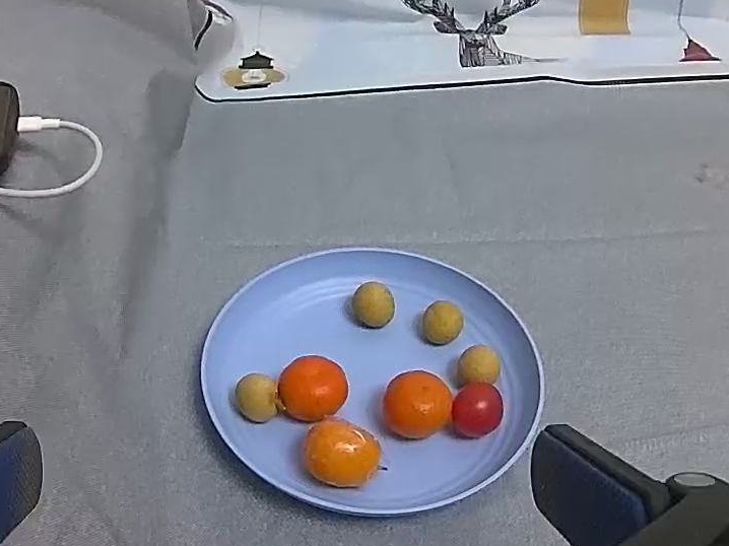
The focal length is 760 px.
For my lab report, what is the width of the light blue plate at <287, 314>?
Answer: Approximately 19.8 cm.
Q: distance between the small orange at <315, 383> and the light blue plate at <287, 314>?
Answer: Approximately 7.5 cm.
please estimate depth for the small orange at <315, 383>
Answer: Approximately 41.2 cm.
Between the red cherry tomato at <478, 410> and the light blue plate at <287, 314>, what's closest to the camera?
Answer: The red cherry tomato.
